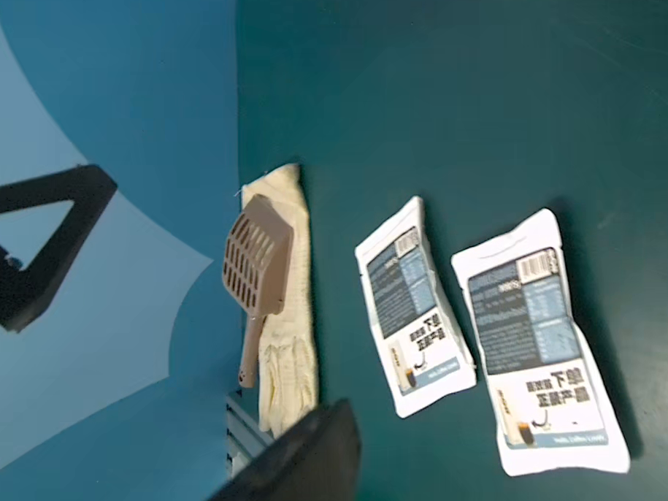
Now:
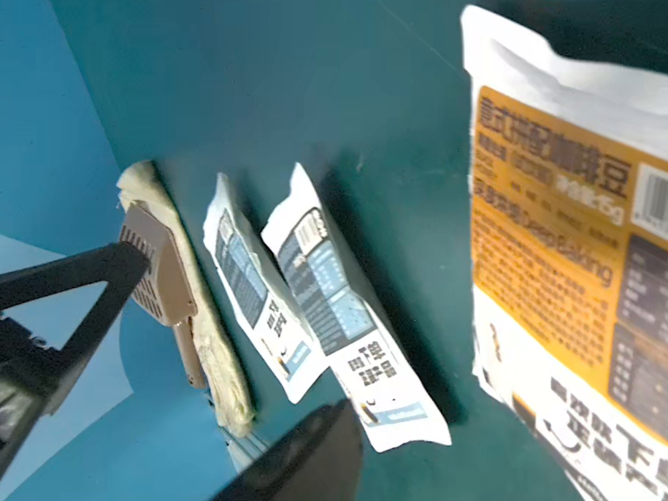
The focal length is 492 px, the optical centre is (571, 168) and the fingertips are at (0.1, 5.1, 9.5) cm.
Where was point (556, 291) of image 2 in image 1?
out of view
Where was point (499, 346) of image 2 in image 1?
out of view
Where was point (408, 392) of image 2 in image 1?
[596, 418]
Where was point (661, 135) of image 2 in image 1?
out of view
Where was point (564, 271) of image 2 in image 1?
out of view
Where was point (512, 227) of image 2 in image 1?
out of view
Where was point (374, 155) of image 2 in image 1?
[624, 220]
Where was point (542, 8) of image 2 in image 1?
out of view
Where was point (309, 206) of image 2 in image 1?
[546, 245]
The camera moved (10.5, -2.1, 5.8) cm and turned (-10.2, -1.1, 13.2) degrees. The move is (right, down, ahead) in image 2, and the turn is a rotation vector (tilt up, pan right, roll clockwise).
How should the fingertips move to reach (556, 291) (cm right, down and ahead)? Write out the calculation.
Match in image 1: out of view, so can't triangulate
Depth ≈ 12.0 cm
Right of the camera ≈ -0.4 cm
Down from the camera ≈ 2.8 cm
From the fingertips = (right, down, depth) - fingertips = (-0.4, 2.8, 12.0) - (0.1, 5.1, 9.5) = (-0.5, -2.3, 2.5) cm
Between the fingers? no
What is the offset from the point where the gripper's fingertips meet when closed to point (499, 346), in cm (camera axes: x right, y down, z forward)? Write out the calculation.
Match in image 1: out of view, so can't triangulate
Depth ≈ 14.0 cm
Right of the camera ≈ -2.0 cm
Down from the camera ≈ 4.7 cm
From the fingertips = (right, down, depth) - fingertips = (-2.0, 4.7, 14.0) - (0.1, 5.1, 9.5) = (-2.1, -0.4, 4.5) cm
Between the fingers? no
